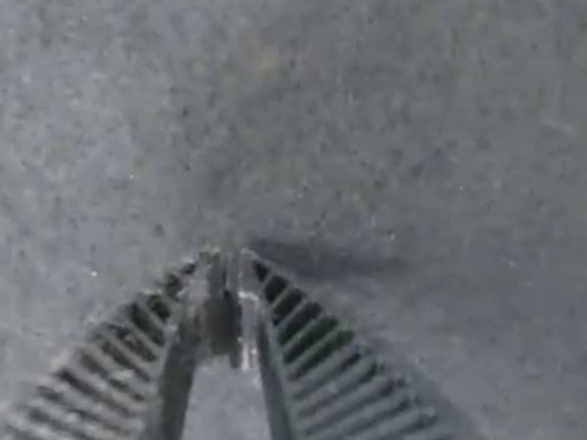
Query: How much further from the lens than the point at x=187, y=365 is the point at x=17, y=360?
Result: About 2.3 cm.
Query: depth of the point at x=502, y=38
Result: About 11.1 cm.
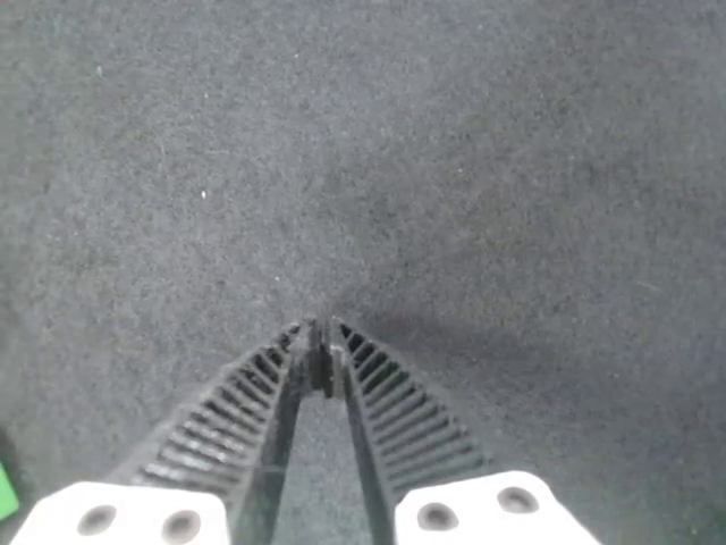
Query: How much further from the lens than the point at x=559, y=118 is the point at x=134, y=47?
Result: About 2.0 cm.
Query: depth of the point at x=388, y=114
Result: About 13.2 cm.
